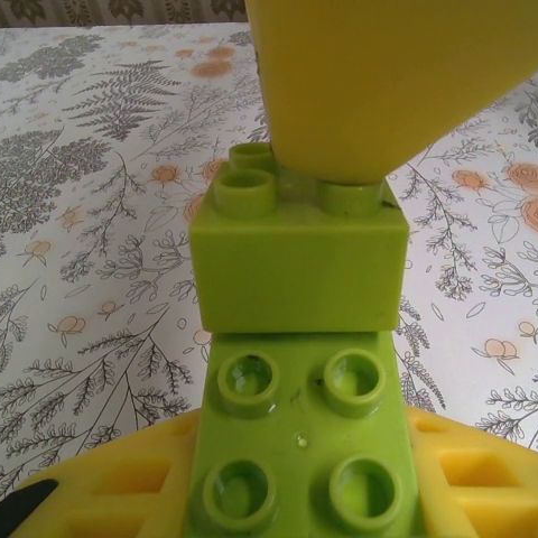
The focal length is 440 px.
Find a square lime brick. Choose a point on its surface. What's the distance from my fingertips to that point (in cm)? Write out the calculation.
Where the fingertips would meet: pixel (302, 429), depth ≈ 9.4 cm
Square lime brick: pixel (304, 453), depth ≈ 6.1 cm
Forward = object depth − fingertip depth = 6.1 − 9.4 = -3.3 cm
Right of the fingertips ≈ 0.0 cm
Down from the fingertips ≈ -0.9 cm
Straight-line distance = √(forward² + right² + down²) = √((-3.3)² + 0.0² + (-0.9)²) = 3.4 cm
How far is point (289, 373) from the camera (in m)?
0.069
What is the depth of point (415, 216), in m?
0.257
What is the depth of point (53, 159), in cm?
32.1
